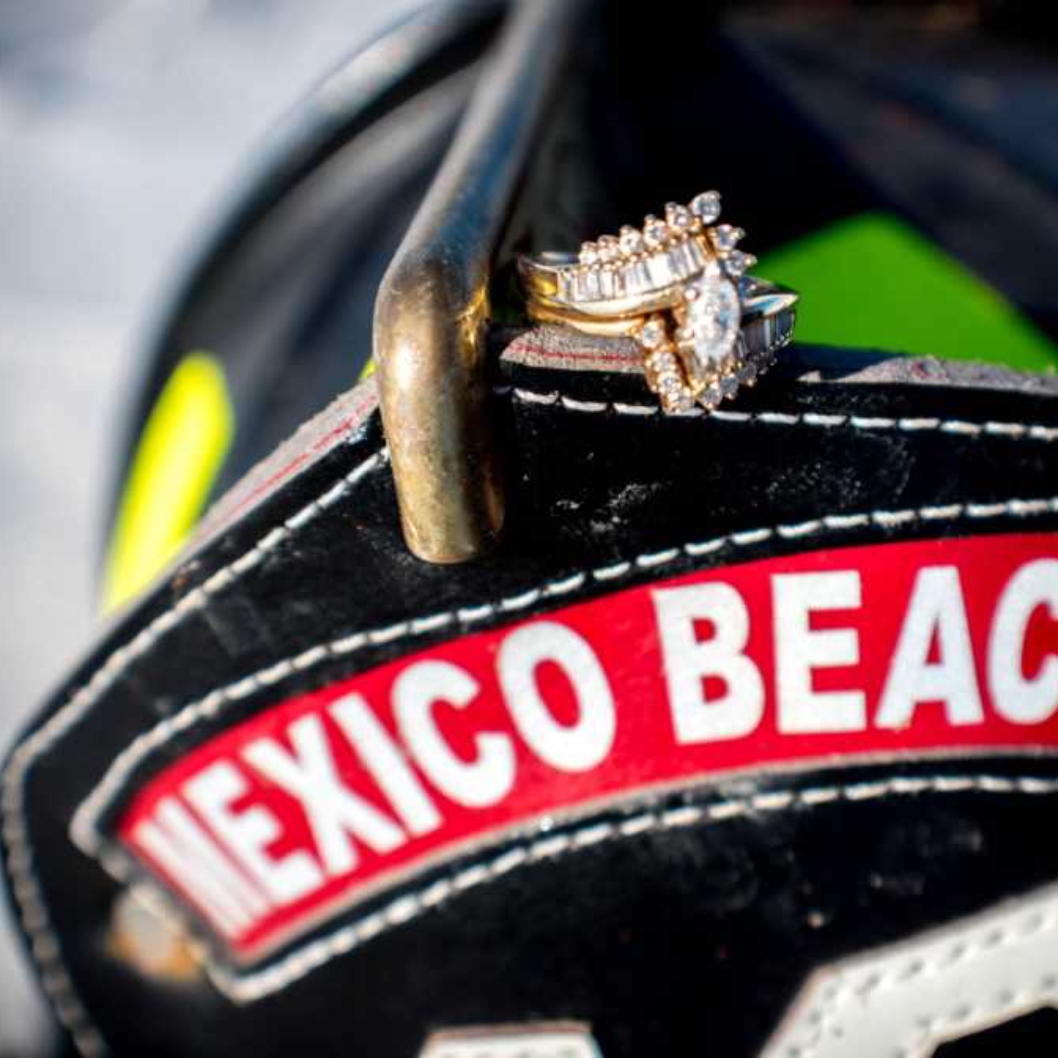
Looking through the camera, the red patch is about 6.6 inches away.
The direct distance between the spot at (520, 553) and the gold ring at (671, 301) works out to 1.0 inches.
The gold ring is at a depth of 5.9 inches.
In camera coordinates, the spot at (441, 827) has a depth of 6.7 inches.
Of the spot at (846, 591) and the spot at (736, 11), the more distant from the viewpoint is the spot at (736, 11).
